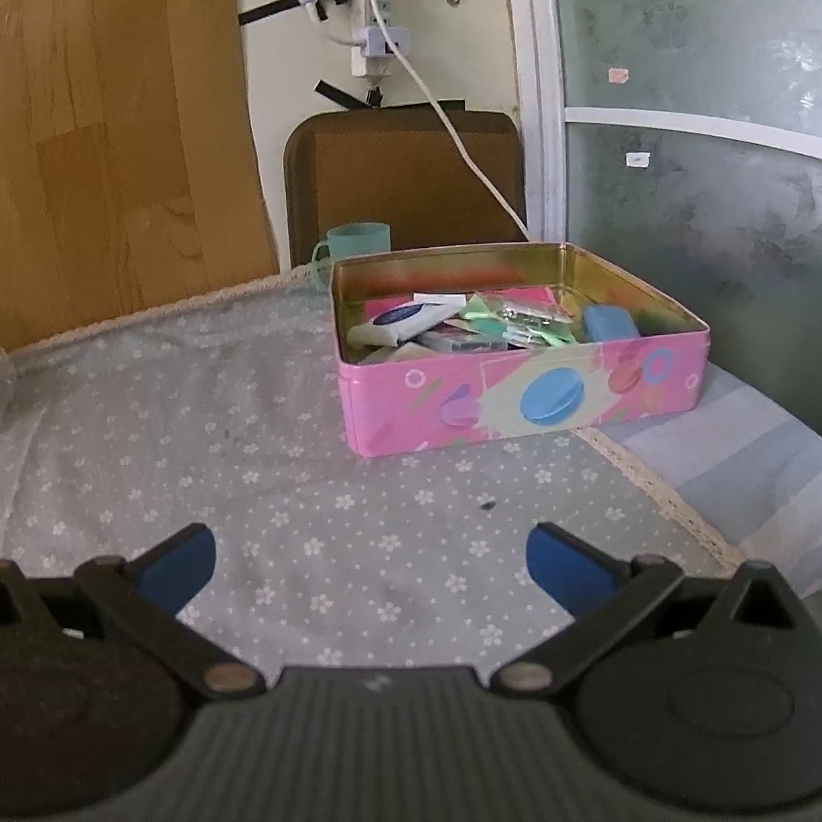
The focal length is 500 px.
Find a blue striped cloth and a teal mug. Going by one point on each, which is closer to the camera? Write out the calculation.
Blue striped cloth: at (776, 490), depth ~ 28.1 cm
Teal mug: at (356, 240), depth ~ 60.2 cm
Comparison: 28.1 < 60.2
Answer: blue striped cloth
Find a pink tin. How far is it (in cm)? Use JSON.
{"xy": [430, 402], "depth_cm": 33.8}
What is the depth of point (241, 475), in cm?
35.1
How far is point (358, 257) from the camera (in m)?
0.58
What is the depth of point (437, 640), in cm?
23.0
